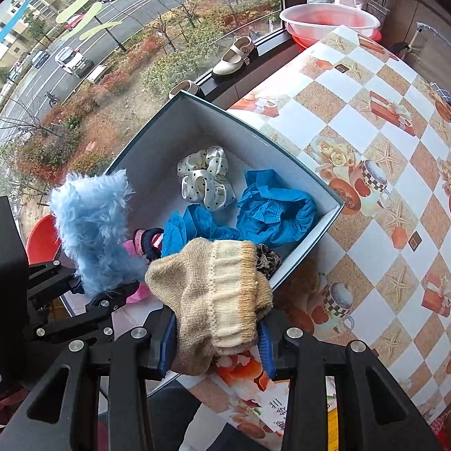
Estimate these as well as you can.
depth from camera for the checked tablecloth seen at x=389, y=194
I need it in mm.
I'd estimate 223 mm.
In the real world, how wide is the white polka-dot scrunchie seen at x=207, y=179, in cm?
It's about 5.8 cm across.
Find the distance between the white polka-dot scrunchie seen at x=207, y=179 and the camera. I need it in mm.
217 mm from the camera.
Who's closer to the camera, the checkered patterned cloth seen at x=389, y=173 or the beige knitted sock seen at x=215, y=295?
That's the beige knitted sock.
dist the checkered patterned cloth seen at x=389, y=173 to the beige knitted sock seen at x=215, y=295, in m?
0.303 m or so.
